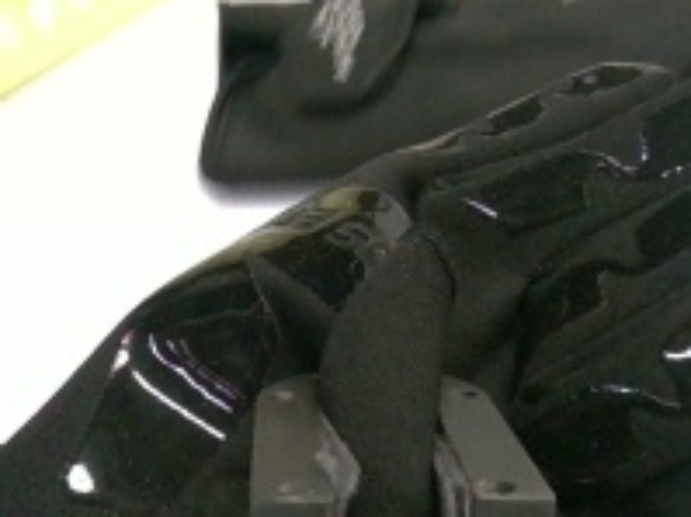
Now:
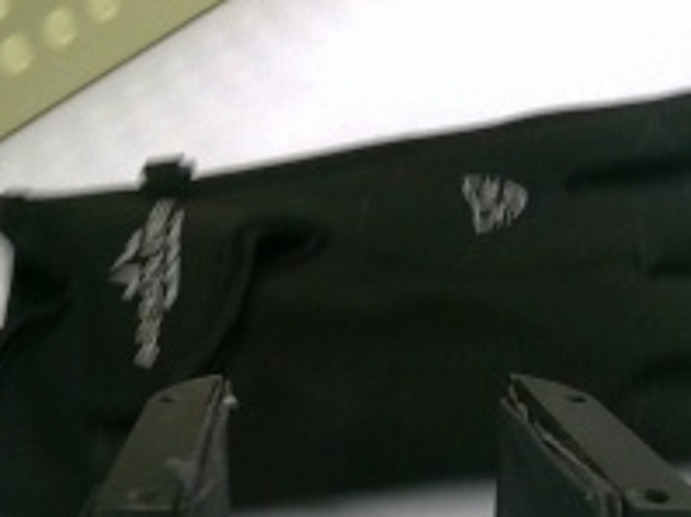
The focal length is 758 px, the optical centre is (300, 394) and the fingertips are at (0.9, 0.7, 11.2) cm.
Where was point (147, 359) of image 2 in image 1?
[343, 74]
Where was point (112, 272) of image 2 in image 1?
[309, 33]
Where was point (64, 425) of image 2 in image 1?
[282, 118]
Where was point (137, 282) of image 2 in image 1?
[328, 37]
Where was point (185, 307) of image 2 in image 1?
[369, 37]
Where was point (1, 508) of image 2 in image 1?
[246, 176]
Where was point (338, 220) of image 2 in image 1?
out of view
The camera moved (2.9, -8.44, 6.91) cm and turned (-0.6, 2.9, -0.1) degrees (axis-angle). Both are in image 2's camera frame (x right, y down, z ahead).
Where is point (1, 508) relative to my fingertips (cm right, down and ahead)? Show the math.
Match in image 1: (246, 176)
Lens distortion: small
Without the rotation = (246, 176) rotated by (0.6, -2.9, 0.1) degrees = (207, 166)
Disparity in y = 166 − 508 = -342 px
Pixels from centre = 166 − 394 = -228 px
Depth = (focal length × move down − pixels from centre × move ahead) ÷ disparity = (758 × (-8.44) − (-228) × 6.91) ÷ (-342) = (-6397.52 − (-1575.48)) ÷ (-342) = -4822.04 ÷ (-342) = 14.1 cm
Right of the camera = (x − centre x) × depth ÷ focal length = (1 − 300) × 14.1 ÷ 758 = -5.6 cm
Down from the camera = (y − centre y) × depth ÷ focal length = (508 − 394) × 14.1 ÷ 758 = 2.1 cm
Offset = (right, down, depth) − fingertips = (-5.6, 2.1, 14.1) − (0.9, 0.7, 11.2) = (-6.5, 1.4, 2.9) cm
If I closed now, would that point be between the fingertips? no
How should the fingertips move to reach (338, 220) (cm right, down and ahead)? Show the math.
Match in image 1: out of view, so can't triangulate
Estimated depth ≈ 17.2 cm
Right of the camera = (x − centre x) × depth ÷ focal length = (338 − 300) × 17.2 ÷ 758 = 0.9 cm
Down from the camera = (y − centre y) × depth ÷ focal length = (220 − 394) × 17.2 ÷ 758 = -3.9 cm
Offset = (right, down, depth) − fingertips = (0.9, -3.9, 17.2) − (0.9, 0.7, 11.2) = (0.0, -4.6, 6.0) cm
If I closed now, would that point be between the fingertips? no
